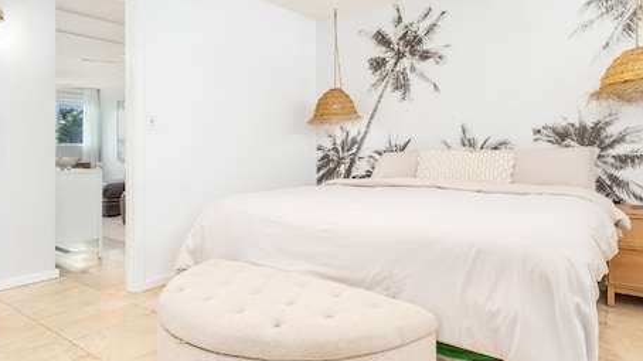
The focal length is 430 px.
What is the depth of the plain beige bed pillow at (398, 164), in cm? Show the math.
Edge pixels: (374, 165), (417, 164)
True span ≈ 35.9 cm
Span in the image = √((417 − 374)² + (165 − 164)²) = 43 px
Distance from the camera = focal length × true span / span in the image = 430 × 35.9 / 43 = 359.0 cm
